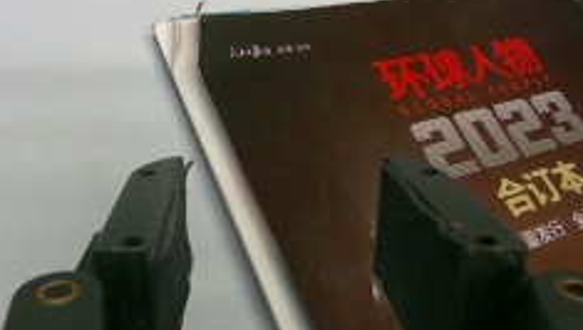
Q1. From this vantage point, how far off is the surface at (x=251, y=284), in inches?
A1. Estimated at 5.8 inches.

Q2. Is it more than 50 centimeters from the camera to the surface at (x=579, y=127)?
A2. nope

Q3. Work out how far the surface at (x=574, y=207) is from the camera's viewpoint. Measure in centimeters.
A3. 19.3 centimeters or so.

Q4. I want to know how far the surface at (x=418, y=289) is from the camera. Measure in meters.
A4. Close to 0.088 meters.

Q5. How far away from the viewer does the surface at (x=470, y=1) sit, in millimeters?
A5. Estimated at 235 millimeters.

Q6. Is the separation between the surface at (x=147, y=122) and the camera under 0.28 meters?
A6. yep

